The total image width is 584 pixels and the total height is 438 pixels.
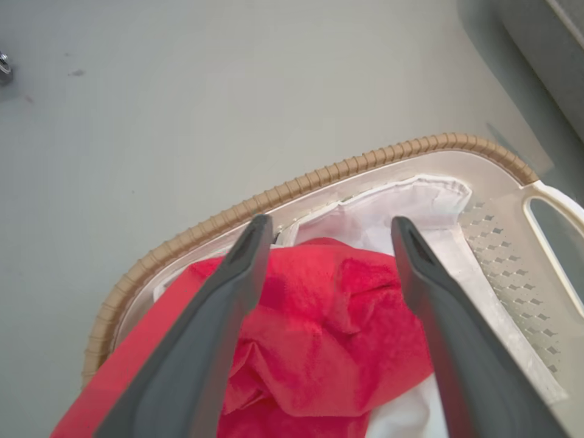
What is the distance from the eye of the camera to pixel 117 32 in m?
0.364

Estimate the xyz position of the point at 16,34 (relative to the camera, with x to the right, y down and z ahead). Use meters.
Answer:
(-0.324, -0.216, 0.354)

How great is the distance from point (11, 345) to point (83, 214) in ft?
0.440

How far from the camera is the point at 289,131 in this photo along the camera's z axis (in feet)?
1.158

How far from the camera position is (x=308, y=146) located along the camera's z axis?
351 mm

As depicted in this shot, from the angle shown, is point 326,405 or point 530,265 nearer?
point 326,405

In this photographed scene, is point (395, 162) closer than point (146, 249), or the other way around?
point (395, 162)

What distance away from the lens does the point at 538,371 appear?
0.707ft

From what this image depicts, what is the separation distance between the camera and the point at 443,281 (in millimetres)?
76

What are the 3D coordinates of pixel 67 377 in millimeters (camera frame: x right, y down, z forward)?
(-206, 146, 288)

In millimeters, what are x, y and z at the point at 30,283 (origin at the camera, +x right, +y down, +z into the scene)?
(-251, 62, 303)

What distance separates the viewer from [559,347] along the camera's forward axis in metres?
0.204

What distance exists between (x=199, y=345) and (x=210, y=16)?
1.418ft

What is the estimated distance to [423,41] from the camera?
0.396 m

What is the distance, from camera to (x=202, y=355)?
65mm

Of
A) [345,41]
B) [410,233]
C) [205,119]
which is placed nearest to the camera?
[410,233]

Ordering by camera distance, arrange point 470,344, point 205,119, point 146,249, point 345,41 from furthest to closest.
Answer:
point 345,41, point 205,119, point 146,249, point 470,344

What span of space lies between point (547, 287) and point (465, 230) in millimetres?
79

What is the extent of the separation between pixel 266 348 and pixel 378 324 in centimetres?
7.4

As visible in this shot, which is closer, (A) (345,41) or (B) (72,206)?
(B) (72,206)

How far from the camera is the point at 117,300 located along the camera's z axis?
0.156m

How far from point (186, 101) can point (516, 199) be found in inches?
13.61

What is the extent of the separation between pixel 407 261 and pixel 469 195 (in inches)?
7.08
